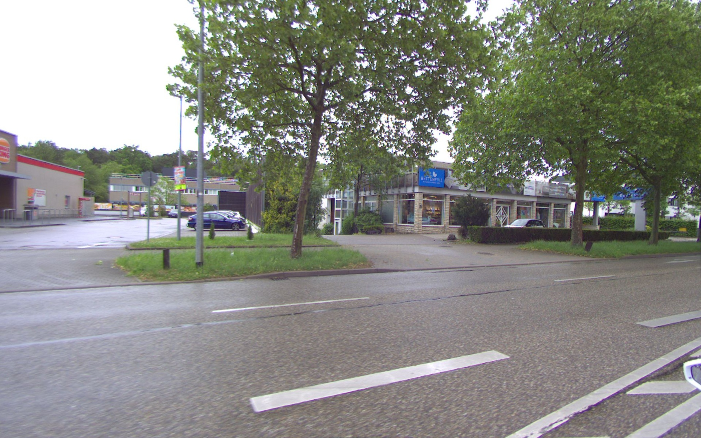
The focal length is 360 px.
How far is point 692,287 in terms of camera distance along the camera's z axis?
871 centimetres

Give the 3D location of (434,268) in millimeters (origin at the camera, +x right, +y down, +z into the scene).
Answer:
(2566, 1427, 11302)

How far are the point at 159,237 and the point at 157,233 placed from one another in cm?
126

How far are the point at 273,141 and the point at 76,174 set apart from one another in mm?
36859

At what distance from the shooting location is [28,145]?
74.1 m

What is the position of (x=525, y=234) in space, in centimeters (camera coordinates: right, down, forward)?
(1150, 82, 2391)

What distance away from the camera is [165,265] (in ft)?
30.8

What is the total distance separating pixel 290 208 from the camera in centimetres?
2232

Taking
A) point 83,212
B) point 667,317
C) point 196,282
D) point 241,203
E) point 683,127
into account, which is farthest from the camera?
point 241,203

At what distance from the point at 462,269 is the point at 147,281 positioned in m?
8.75

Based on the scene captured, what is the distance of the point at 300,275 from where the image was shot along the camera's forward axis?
987 cm

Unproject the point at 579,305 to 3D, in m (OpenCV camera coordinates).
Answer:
(4.21, 1.50, 6.69)

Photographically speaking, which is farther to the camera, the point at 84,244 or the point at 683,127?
the point at 683,127

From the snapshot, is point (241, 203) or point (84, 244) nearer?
point (84, 244)

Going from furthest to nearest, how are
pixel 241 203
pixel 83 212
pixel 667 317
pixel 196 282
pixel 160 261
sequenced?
pixel 241 203, pixel 83 212, pixel 160 261, pixel 196 282, pixel 667 317

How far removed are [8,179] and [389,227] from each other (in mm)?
31106

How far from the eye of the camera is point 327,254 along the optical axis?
1196 cm

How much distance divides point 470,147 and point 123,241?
17.4 metres

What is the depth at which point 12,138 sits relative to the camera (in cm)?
2919

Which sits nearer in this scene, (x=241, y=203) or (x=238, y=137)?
(x=238, y=137)

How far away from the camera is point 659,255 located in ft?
58.9

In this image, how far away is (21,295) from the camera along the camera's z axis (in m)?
6.77

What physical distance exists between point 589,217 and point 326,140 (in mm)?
46511
